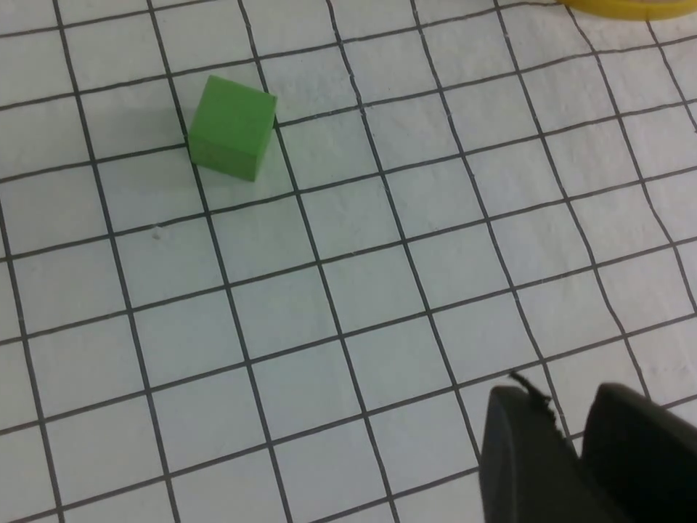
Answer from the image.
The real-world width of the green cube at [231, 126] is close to 0.038 m.
